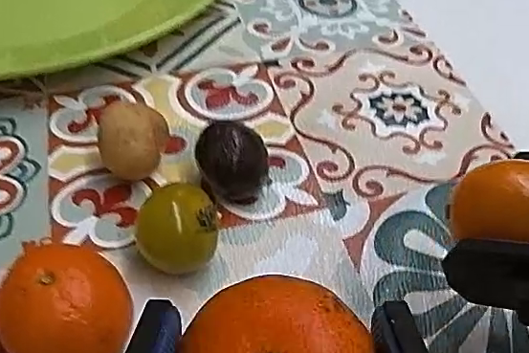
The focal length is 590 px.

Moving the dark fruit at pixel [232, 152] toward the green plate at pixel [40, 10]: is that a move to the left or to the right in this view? left
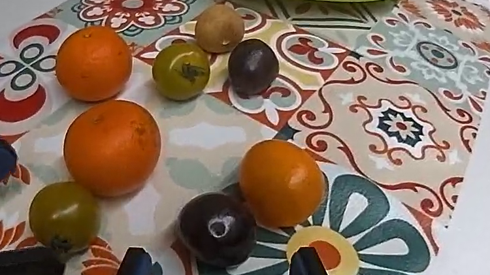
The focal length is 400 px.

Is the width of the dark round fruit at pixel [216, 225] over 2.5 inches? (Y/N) N
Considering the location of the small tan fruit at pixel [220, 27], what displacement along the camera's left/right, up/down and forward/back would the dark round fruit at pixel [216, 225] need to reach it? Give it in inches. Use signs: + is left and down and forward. 0.0, -3.6, 3.3
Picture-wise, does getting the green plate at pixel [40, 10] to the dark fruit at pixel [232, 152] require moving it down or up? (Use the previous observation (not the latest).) down
